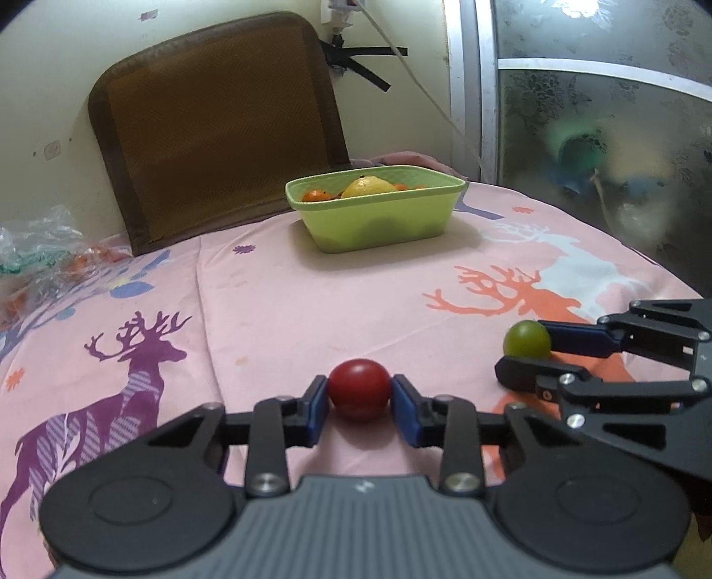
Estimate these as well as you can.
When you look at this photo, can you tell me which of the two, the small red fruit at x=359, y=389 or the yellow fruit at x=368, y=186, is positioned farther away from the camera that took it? the yellow fruit
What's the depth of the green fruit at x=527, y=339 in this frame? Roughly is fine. approx. 161 mm
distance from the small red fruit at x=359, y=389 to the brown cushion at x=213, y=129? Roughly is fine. approx. 471 mm
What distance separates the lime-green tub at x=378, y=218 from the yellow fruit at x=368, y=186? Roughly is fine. approx. 35 mm
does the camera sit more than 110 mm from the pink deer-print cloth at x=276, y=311 yes
